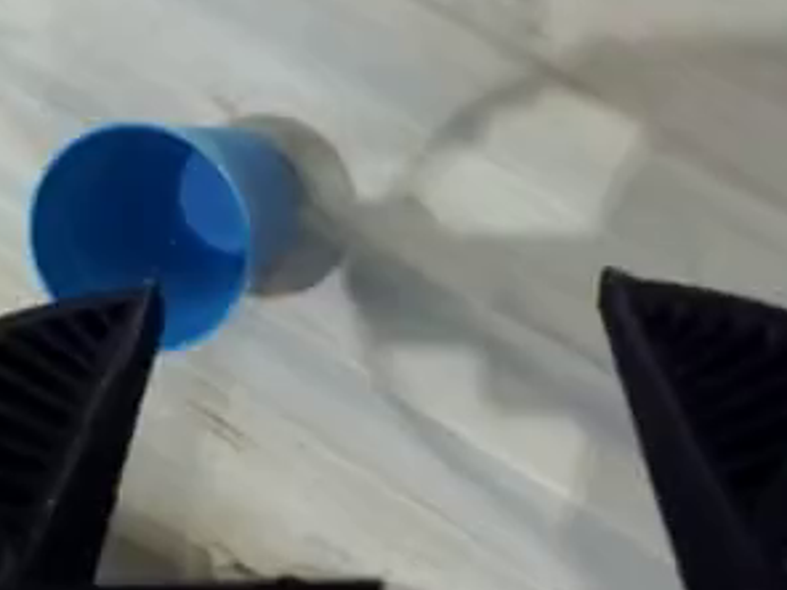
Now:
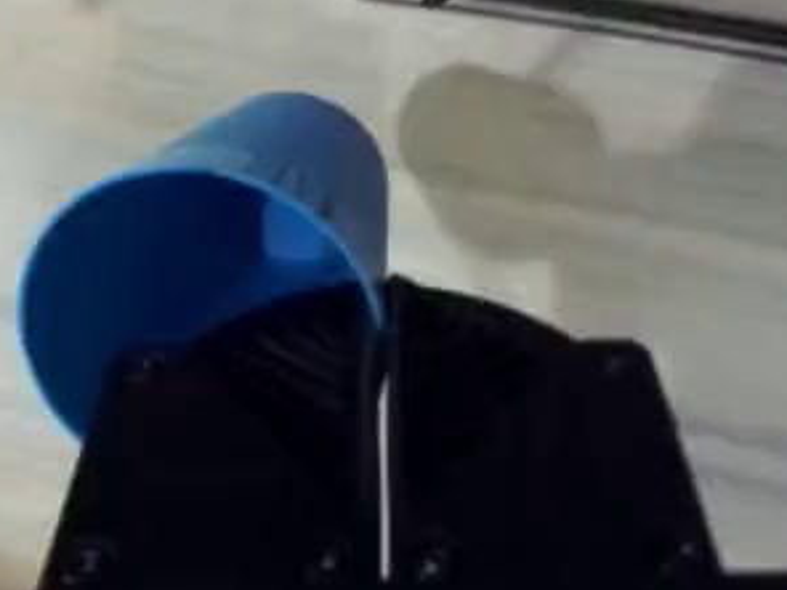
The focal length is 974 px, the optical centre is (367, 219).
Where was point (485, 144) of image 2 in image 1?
[708, 105]
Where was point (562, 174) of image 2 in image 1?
[781, 168]
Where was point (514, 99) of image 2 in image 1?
[762, 67]
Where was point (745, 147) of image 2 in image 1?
out of view
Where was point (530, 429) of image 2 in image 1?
on the gripper
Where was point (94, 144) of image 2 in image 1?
out of view
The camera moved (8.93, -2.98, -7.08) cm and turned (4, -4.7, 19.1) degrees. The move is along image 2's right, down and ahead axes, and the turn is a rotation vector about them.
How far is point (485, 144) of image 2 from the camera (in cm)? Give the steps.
Same point in image 1: (708, 105)
Lens distortion: small
With the camera's turn undone = (708, 105) rotated by (-4, 4.7, -19.1) degrees = (748, 49)
Shift in x = 748 - 485 = 263 px
Pixels from centre = 748 - 367 = 381 px
Depth = (focal length · move right - pixels from centre · move ahead) / shift = (974 · 8.93 - 381 · (-7.08)) / 263 = (8697.82 - (-2697.48)) / 263 = 11395.3 / 263 = 43.3 cm
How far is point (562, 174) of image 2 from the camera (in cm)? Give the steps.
Same point in image 1: (781, 168)
Lens distortion: small
With the camera's turn undone = (781, 168) rotated by (-4, 4.7, -19.1) degrees = (844, 84)
Shift in x = 844 - 562 = 282 px
Pixels from centre = 844 - 367 = 477 px
Depth = (focal length · move right - pixels from centre · move ahead) / shift = (974 · 8.93 - 477 · (-7.08)) / 282 = (8697.82 - (-3377.16)) / 282 = 12074.98 / 282 = 42.8 cm
